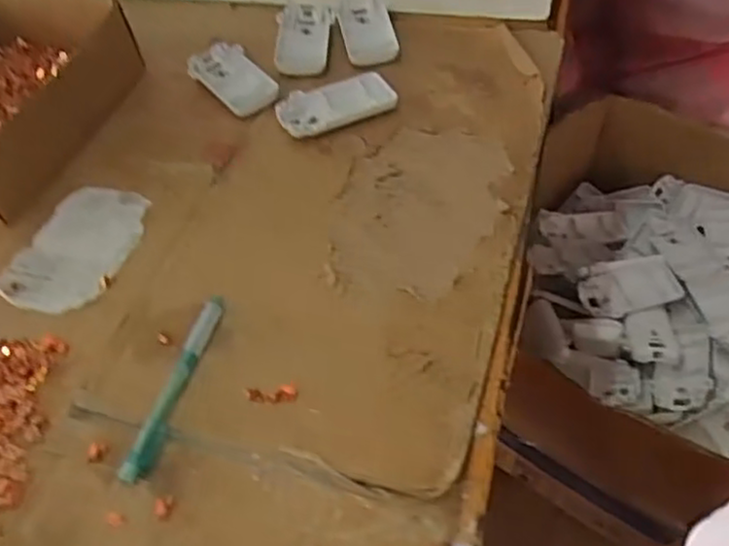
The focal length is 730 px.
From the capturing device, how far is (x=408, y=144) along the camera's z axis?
566 millimetres

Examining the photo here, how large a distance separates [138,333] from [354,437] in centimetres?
16.3

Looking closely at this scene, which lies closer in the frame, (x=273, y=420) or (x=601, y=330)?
(x=273, y=420)

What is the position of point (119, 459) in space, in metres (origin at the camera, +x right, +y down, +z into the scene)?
(-0.139, 0.106, 0.412)

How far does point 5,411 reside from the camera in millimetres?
438

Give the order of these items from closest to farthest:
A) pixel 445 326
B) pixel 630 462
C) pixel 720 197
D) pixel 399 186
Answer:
pixel 445 326, pixel 399 186, pixel 630 462, pixel 720 197

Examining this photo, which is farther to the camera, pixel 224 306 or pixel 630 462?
pixel 630 462

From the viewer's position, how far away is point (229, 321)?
469mm

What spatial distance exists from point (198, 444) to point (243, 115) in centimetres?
29.3

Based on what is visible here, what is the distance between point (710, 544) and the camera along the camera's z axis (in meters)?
0.261

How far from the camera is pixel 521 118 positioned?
573 mm

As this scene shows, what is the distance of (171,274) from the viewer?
0.499m

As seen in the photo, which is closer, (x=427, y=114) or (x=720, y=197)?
(x=427, y=114)

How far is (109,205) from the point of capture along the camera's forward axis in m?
0.549

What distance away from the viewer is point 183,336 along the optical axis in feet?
1.532

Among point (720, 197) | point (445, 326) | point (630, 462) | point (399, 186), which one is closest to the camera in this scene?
point (445, 326)

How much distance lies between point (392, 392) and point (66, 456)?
0.626ft

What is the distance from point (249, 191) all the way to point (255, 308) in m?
0.109

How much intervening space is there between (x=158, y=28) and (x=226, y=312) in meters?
0.357

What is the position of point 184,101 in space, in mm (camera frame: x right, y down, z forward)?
(-154, -147, 621)

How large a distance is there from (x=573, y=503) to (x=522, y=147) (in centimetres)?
39.2

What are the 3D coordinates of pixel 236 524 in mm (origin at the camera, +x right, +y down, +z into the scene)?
(-68, 133, 385)

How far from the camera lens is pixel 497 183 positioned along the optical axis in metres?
0.535
